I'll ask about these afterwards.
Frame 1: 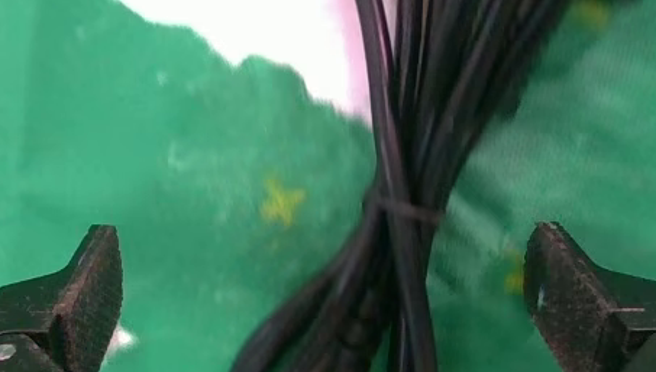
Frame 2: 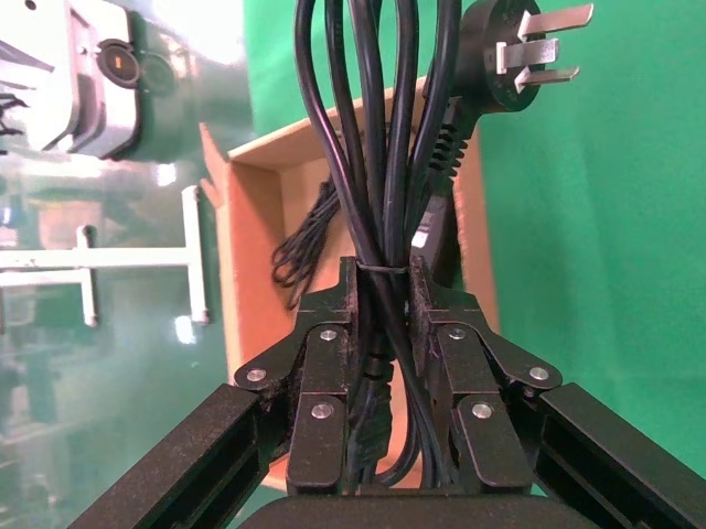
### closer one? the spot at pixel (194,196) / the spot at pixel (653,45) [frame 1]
Of the spot at pixel (194,196) and the spot at pixel (653,45), the one in front from the camera's view is the spot at pixel (653,45).

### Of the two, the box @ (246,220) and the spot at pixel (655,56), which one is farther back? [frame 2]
Between the box @ (246,220) and the spot at pixel (655,56), the more distant from the lens is the box @ (246,220).

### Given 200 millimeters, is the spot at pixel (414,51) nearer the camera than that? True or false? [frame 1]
true

